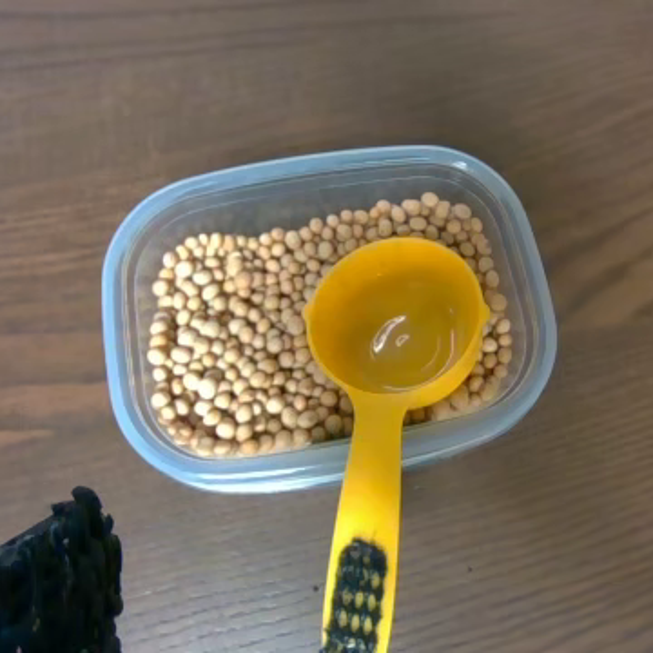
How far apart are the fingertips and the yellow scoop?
approx. 14.7cm

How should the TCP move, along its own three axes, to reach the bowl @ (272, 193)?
left: 4.6cm, then up: 2.1cm, then forward: 16.1cm

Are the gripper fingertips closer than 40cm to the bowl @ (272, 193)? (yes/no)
yes

